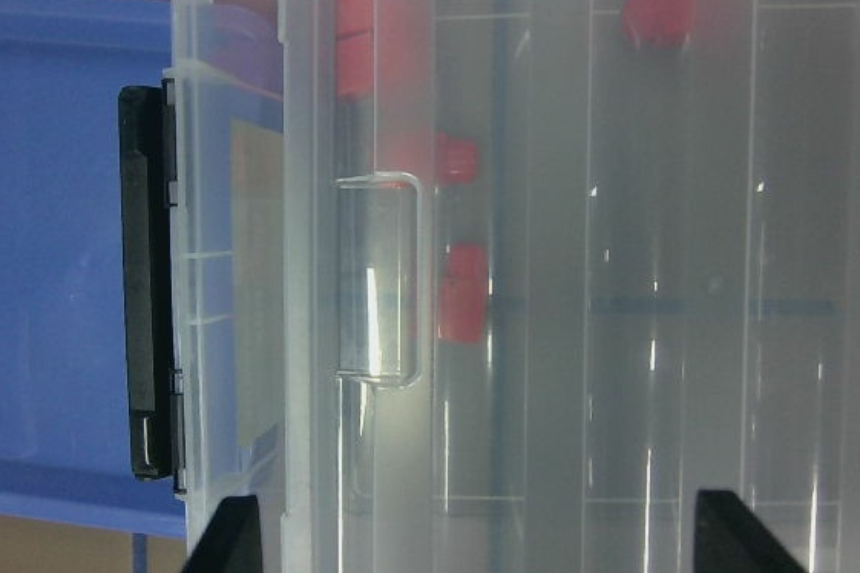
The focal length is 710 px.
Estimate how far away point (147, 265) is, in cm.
30.7
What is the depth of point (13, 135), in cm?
46.2
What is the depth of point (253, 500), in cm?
14.3
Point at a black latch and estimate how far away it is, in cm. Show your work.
Location: (146, 108)
Edges: (145, 88), (156, 479)
Apparent size = sqrt((156 - 145)**2 + (479 - 88)**2) = 391 px
Physical size ~ 17.0 cm
Distance from the camera = focal length * physical size / apparent size = 710 * 17.0 / 391 = 30.9 cm
